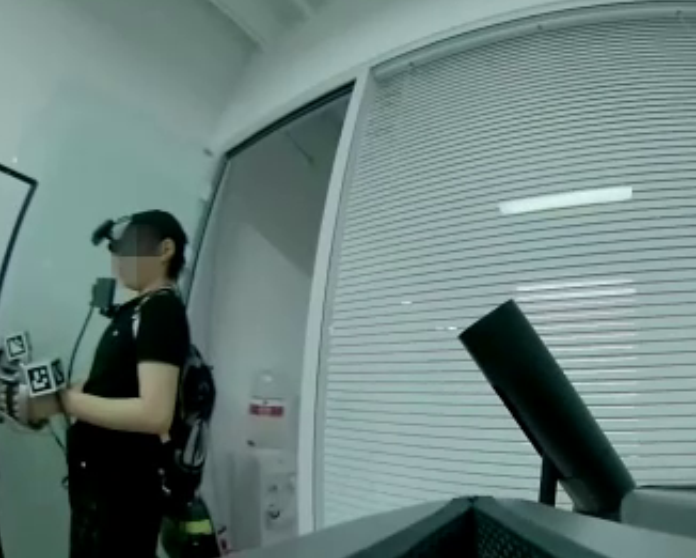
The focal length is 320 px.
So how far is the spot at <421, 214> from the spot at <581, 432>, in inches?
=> ~27.9 in
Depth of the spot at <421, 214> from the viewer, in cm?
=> About 80.5 cm from the camera.
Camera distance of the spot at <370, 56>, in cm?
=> 118.2 cm or so.
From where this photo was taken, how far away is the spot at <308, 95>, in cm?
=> That's 134.2 cm.
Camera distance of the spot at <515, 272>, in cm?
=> It's 60.8 cm away.
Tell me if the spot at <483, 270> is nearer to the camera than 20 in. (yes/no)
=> no
